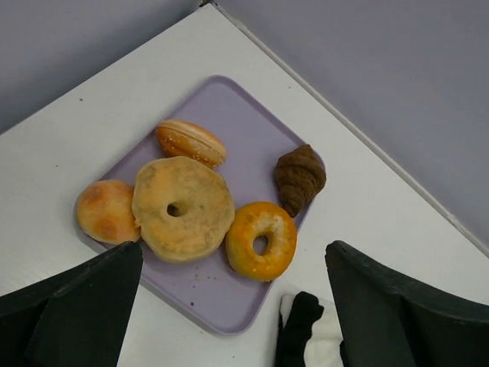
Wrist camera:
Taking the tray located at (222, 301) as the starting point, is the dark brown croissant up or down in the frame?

up

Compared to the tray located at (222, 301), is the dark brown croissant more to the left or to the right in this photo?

right

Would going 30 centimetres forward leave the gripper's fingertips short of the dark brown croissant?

no

